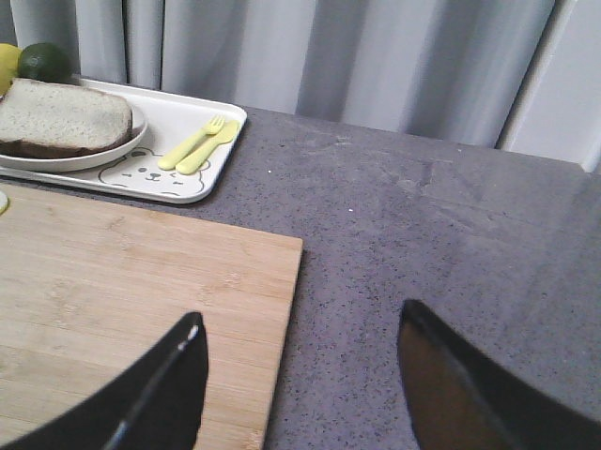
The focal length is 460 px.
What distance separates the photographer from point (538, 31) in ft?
2.10

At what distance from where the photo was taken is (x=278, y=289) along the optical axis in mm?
386

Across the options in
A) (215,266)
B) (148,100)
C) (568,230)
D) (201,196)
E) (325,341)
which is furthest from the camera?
(148,100)

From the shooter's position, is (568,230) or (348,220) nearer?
(348,220)

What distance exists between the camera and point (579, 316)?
43.2 cm

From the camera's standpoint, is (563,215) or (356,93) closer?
(563,215)

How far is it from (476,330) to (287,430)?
192mm

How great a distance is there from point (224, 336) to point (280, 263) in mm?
93

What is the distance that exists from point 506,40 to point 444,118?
5.29 inches

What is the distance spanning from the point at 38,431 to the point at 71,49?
82.9cm

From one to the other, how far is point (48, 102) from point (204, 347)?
507mm

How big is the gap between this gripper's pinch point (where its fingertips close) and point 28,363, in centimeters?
26.4

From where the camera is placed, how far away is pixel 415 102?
0.72 m

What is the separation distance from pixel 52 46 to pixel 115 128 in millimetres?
225

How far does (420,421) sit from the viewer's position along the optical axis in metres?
0.10

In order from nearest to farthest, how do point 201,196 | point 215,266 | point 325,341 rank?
point 325,341 < point 215,266 < point 201,196

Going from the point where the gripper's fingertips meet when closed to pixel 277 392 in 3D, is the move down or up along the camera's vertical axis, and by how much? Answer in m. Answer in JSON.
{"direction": "down", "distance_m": 0.093}

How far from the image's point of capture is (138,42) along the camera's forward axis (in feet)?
2.34

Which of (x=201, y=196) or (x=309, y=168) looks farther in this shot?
(x=309, y=168)

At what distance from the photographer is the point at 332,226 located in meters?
0.50

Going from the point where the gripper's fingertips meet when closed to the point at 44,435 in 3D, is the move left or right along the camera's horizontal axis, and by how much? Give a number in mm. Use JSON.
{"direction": "left", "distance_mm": 39}

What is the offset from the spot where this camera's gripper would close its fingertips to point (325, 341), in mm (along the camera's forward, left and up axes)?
(250, -19, -69)

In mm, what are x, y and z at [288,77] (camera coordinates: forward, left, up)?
(727, 14, 215)

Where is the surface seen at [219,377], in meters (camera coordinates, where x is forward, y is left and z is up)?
(0.311, 0.052, -0.109)

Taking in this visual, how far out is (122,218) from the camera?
0.43 meters

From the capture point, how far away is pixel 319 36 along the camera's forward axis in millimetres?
684

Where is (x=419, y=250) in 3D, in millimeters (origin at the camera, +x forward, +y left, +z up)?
(482, -127, -38)
